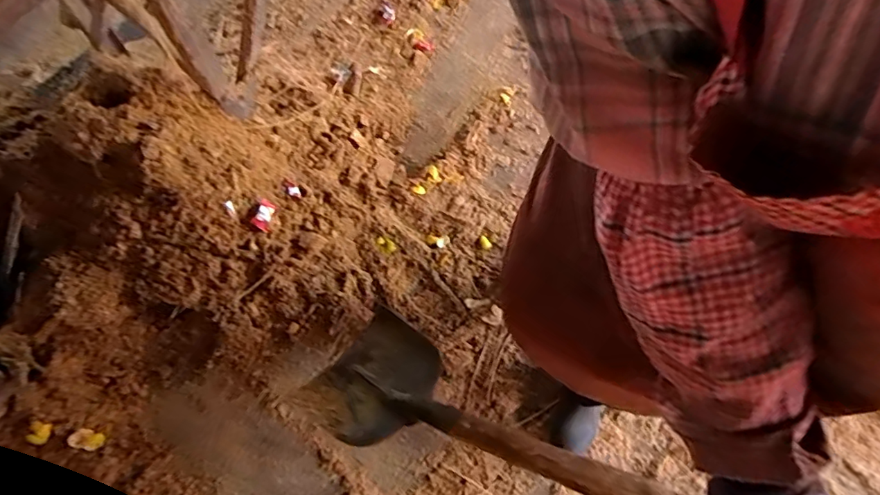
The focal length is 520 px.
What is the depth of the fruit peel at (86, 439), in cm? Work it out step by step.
Opposite edges: (68, 436), (104, 443)
True size ≈ 7.5 cm
Apparent size = √((104 − 68)² + (443 − 436)²) = 37 px
Distance from the camera = focal length × true size / apparent size = 520 × 7.5 / 37 = 105.4 cm
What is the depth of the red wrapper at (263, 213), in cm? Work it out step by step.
Opposite edges: (270, 201), (257, 229)
True size ≈ 7.0 cm
Apparent size = √((270 − 257)² + (229 − 201)²) = 31 px
Distance from the camera = focal length × true size / apparent size = 520 × 7.0 / 31 = 117.4 cm
